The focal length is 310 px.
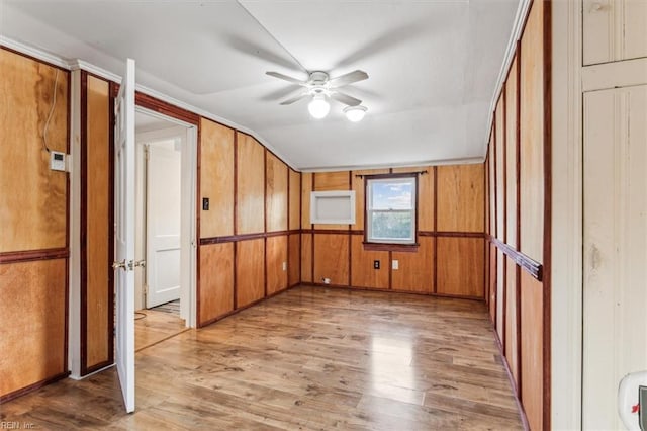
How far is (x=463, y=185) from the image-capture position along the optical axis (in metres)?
4.53

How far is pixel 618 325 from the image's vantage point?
110 centimetres

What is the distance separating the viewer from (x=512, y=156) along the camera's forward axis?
6.88 feet

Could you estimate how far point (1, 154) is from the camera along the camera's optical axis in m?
1.95

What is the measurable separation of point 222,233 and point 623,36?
3.52 meters

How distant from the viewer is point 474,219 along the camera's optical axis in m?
4.47

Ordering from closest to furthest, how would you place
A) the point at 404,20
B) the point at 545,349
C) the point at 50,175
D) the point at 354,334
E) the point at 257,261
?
1. the point at 545,349
2. the point at 404,20
3. the point at 50,175
4. the point at 354,334
5. the point at 257,261

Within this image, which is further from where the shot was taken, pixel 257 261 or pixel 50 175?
pixel 257 261

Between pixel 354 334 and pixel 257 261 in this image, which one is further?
pixel 257 261

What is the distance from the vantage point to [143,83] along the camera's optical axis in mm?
2635

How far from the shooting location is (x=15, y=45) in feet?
6.46

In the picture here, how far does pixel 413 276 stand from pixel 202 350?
319 cm

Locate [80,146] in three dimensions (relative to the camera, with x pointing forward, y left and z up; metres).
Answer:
(2.30, 1.81, 0.52)

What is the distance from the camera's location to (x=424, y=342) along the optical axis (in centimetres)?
296

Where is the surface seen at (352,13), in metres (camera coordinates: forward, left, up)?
(1.72, -0.16, 1.13)

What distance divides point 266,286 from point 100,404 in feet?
8.50

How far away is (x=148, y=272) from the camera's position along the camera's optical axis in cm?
410

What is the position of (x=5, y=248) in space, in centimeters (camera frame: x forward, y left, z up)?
(197, 203, -21)

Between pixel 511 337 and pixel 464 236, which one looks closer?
pixel 511 337

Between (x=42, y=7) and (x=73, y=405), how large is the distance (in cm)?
235

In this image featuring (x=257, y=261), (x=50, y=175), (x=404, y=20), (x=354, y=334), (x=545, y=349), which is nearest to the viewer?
(x=545, y=349)

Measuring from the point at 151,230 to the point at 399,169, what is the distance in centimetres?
371

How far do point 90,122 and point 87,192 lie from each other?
1.74ft
